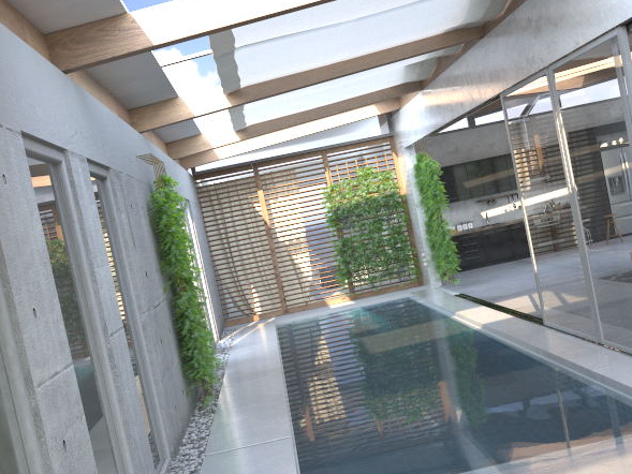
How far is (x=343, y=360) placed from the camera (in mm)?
11885

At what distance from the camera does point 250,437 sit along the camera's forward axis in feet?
26.9

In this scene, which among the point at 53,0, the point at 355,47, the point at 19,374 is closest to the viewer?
the point at 19,374

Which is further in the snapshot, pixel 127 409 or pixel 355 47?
pixel 355 47

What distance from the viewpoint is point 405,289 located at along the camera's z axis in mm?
19324

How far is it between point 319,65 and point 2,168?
6.93 meters

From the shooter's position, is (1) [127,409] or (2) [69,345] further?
(1) [127,409]

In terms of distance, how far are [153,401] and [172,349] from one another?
1550 millimetres

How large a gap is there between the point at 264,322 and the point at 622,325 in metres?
10.7

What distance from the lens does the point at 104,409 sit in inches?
230

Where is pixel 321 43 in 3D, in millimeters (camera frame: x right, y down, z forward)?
(56, -1936, 9619)

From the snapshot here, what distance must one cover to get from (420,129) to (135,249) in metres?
8.81

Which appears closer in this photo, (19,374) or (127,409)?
(19,374)

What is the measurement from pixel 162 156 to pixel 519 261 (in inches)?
384

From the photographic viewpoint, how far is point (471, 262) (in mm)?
20407

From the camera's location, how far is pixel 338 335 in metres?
14.5

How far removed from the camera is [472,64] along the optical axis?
39.0 ft

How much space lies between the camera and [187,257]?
35.0 feet

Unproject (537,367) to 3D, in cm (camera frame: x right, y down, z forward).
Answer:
(212, 125, 901)

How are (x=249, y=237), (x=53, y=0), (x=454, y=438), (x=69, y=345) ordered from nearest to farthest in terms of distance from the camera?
(x=69, y=345)
(x=53, y=0)
(x=454, y=438)
(x=249, y=237)

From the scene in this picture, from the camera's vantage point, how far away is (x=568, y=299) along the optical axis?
391 inches

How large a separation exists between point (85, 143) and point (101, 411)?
6.79 feet

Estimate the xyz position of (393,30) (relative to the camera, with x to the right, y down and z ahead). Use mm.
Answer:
(797, -2120, 9860)
